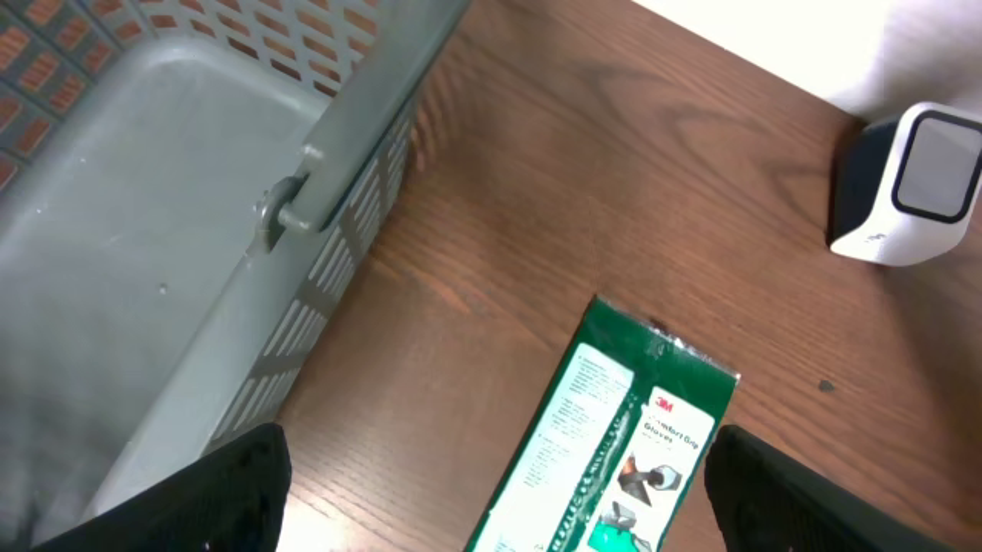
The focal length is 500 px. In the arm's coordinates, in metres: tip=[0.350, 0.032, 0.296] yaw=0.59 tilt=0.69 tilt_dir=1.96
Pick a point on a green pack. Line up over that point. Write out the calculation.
Green pack: at (591, 489)
Spot straight below the gripper: (427, 403)
Gap right in the picture: about 0.128 m
Gap up in the picture: about -0.064 m
Picture right, in the arm's axes = (cos(yaw), sin(yaw)) = (cos(0.59), sin(0.59)) = (0.831, 0.556)
Picture up, in the arm's axes = (-sin(yaw), cos(yaw)) = (-0.556, 0.831)
Move = gap right * picture right + gap up * picture up = 0.128 * (0.831, 0.556) + (-0.064) * (-0.556, 0.831) = (0.142, 0.018) m
Goal = tip + move = (0.350, 0.032) + (0.142, 0.018) = (0.492, 0.050) m
Distance to move = sqrt(0.142^2 + 0.018^2) = 0.143 m
Lined up to begin with (within 0.02 m)? 0.143 >= 0.02, so no
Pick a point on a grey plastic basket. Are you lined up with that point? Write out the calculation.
Grey plastic basket: at (181, 255)
Spot straight below the gripper: (427, 403)
Gap right in the picture: about -0.183 m
Gap up in the picture: about 0.104 m
Picture right, in the arm's axes = (cos(yaw), sin(yaw)) = (cos(0.59), sin(0.59)) = (0.831, 0.556)
Picture up, in the arm's axes = (-sin(yaw), cos(yaw)) = (-0.556, 0.831)
Move = gap right * picture right + gap up * picture up = -0.183 * (0.831, 0.556) + 0.104 * (-0.556, 0.831) = (-0.210, -0.015) m
Goal = tip + move = (0.350, 0.032) + (-0.210, -0.015) = (0.140, 0.017) m
Distance to move = sqrt((-0.210)^2 + (-0.015)^2) = 0.211 m
Lined up (within 0.02 m)? 0.211 >= 0.02, so no
